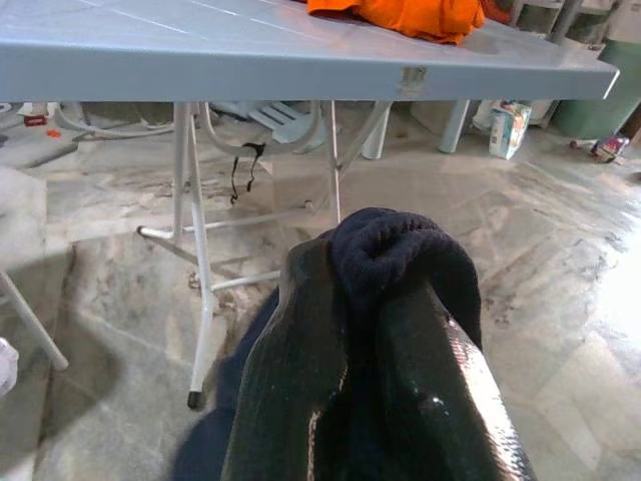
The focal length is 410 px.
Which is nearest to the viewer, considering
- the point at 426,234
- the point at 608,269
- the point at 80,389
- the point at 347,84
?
the point at 426,234

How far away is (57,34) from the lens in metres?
0.329

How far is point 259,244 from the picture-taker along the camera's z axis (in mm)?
1243

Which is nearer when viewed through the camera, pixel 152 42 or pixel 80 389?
pixel 152 42

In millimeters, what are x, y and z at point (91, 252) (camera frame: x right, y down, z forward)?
(-655, 33, 1128)

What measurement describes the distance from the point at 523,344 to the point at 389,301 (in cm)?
122.1

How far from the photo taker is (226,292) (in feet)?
3.569

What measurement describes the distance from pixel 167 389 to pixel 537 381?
2.952 feet

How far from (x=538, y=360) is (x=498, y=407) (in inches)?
47.61

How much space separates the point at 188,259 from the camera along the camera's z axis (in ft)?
3.792

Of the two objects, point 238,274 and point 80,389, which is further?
point 238,274

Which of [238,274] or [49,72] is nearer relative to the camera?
[49,72]

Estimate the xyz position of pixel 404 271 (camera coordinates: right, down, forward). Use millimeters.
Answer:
(13, 5, 71)

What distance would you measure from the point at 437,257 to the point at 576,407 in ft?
3.862

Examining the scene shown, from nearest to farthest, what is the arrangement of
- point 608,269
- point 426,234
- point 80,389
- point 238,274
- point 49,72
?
point 426,234, point 49,72, point 80,389, point 238,274, point 608,269

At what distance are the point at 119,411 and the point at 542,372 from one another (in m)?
1.021

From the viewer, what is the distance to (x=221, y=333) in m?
0.993

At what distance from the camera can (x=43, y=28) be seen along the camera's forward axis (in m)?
0.338

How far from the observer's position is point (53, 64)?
1.027 feet

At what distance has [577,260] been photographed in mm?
1471

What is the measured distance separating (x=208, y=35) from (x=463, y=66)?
274 millimetres

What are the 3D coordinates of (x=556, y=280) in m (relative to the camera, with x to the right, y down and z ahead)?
(0.766, 0.134, 1.365)

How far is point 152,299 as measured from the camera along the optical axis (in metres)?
1.043
